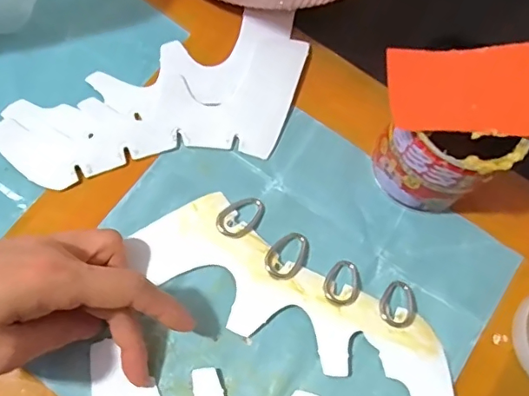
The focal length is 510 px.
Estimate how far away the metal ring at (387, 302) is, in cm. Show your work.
Edge pixels: (397, 280), (397, 327)
True size ~ 2.8 cm
Apparent size = 327 - 280 = 47 px
Distance = focal length * true size / apparent size = 510 * 2.8 / 47 = 30.4 cm
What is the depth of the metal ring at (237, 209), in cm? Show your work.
Edge pixels: (218, 230), (264, 204)
True size ~ 3.3 cm
Apparent size = sqrt((264 - 218)**2 + (230 - 204)**2) = 53 px
Distance = focal length * true size / apparent size = 510 * 3.3 / 53 = 31.8 cm
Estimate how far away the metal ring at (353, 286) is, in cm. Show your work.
Edge pixels: (342, 260), (342, 305)
True size ~ 2.7 cm
Apparent size = 305 - 260 = 45 px
Distance = focal length * true size / apparent size = 510 * 2.7 / 45 = 30.6 cm
